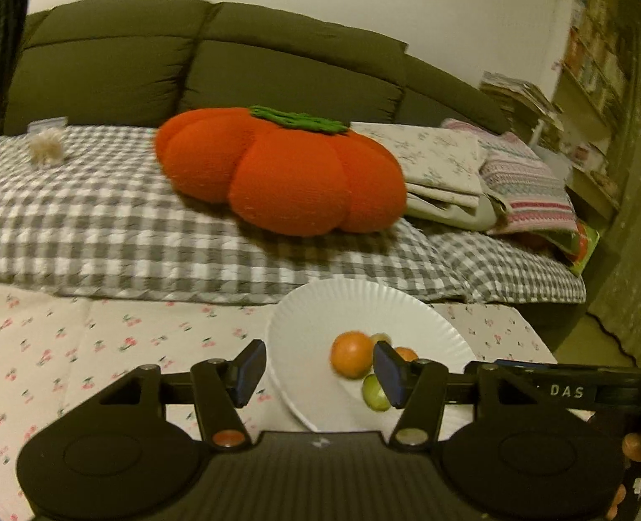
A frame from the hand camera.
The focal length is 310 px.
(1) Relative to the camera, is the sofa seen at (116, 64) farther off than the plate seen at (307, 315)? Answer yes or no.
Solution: Yes.
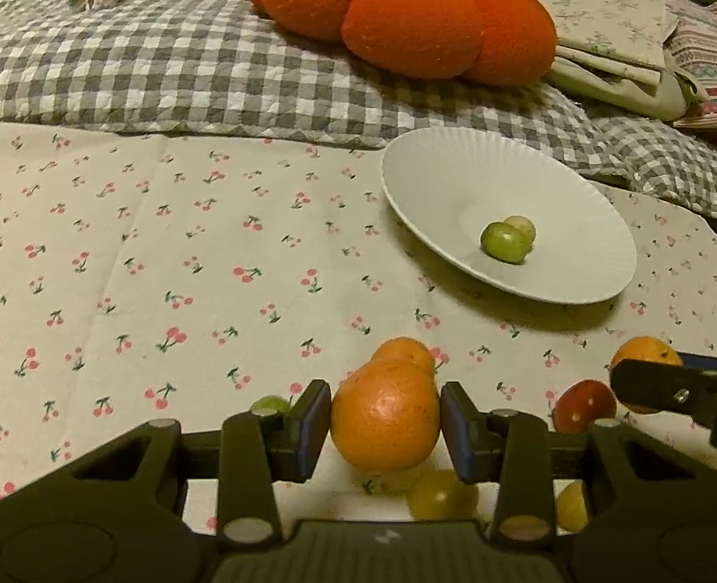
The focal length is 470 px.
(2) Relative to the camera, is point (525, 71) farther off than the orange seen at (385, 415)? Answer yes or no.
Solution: Yes.
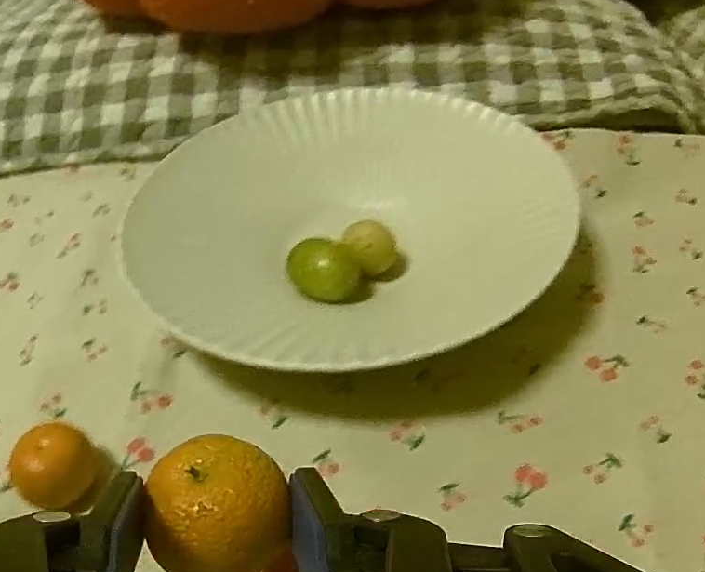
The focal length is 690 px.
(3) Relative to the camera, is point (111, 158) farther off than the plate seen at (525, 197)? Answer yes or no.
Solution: Yes.
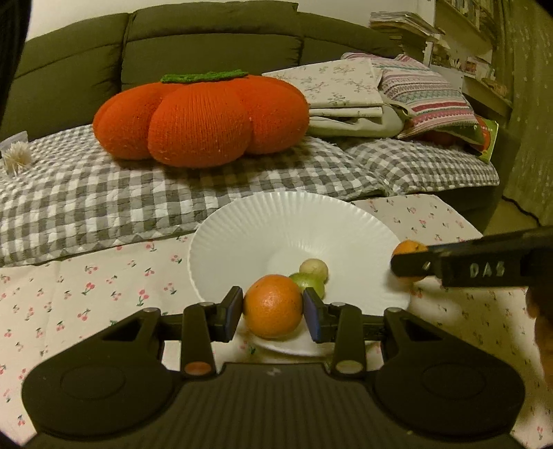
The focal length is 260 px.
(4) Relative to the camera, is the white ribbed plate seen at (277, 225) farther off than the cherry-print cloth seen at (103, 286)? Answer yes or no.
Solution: Yes.
